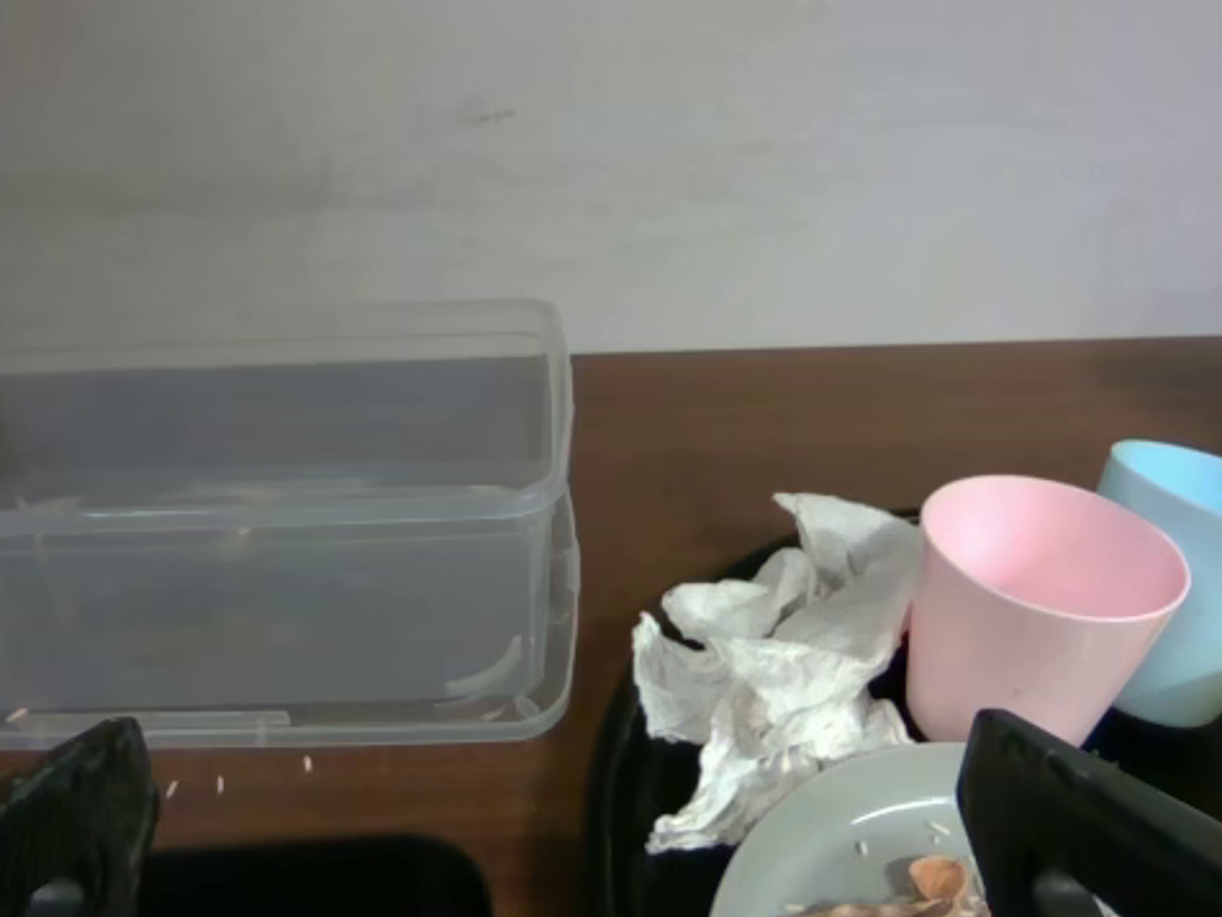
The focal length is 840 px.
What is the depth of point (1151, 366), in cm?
59.2
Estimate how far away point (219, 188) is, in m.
0.56
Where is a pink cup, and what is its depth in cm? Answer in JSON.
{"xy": [1056, 579], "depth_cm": 29.8}
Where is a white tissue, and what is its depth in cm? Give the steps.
Location: (758, 694)
Edge pixels: (635, 679), (888, 660)
Size in pixels = √((888 - 635)² + (679 - 660)²) = 254 px
Physical size ≈ 8.8 cm
Depth = focal length × physical size / size in pixels = 840 × 8.8 / 254 = 29.1 cm
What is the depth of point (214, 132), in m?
0.54
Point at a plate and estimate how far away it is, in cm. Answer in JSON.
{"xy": [879, 805], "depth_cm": 26.8}
